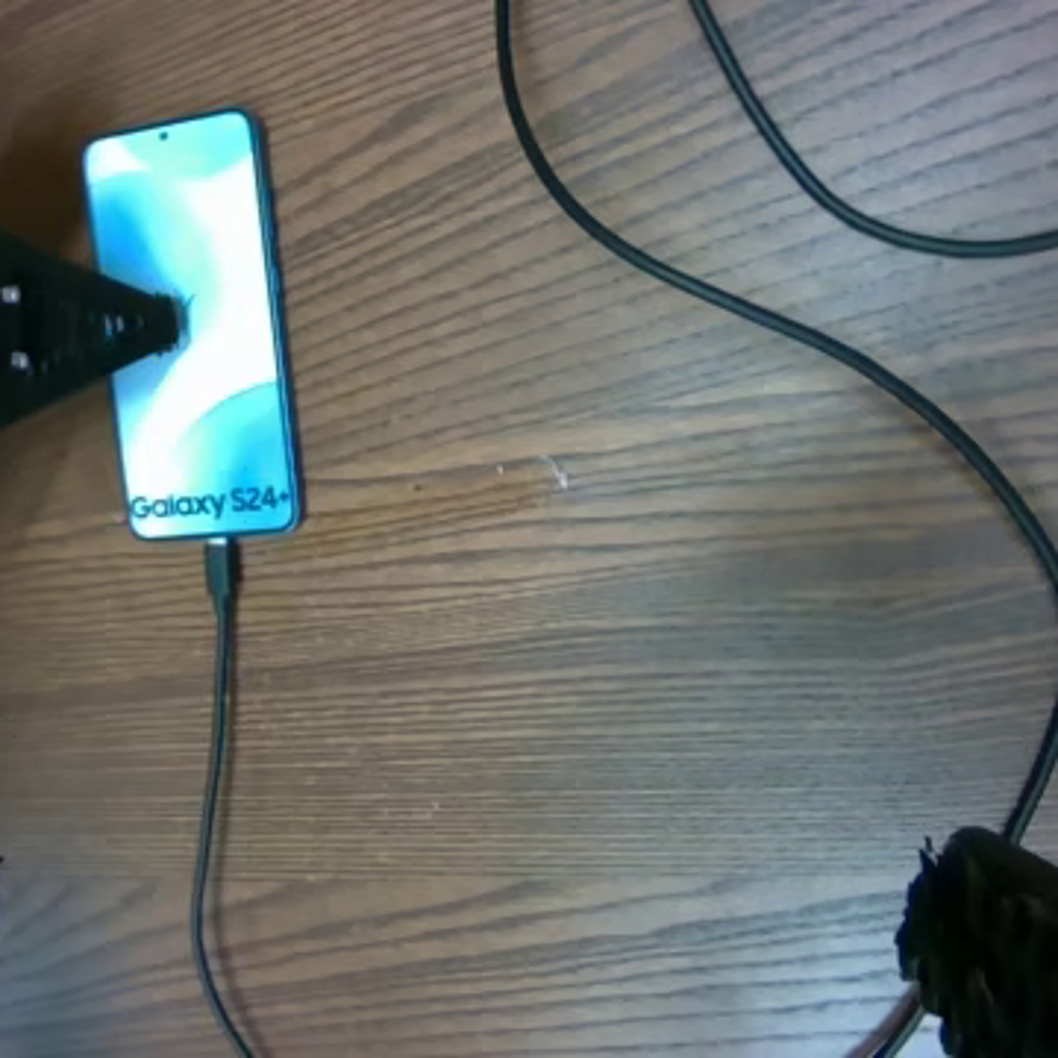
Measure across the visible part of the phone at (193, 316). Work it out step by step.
Physical size ≈ 15.8 cm
Endpoints: (170, 122), (219, 536)
Size in pixels = √((219 - 170)² + (536 - 122)²) = 417 px
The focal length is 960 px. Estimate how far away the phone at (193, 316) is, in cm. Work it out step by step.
Depth = focal length × physical size / size in pixels = 960 × 15.8 / 417 = 36.4 cm
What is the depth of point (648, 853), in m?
0.336
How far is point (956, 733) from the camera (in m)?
0.295
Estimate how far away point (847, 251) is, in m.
0.288
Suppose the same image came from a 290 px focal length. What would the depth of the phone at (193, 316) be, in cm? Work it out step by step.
Depth = focal length × physical size / size in pixels = 290 × 15.8 / 417 = 11.0 cm
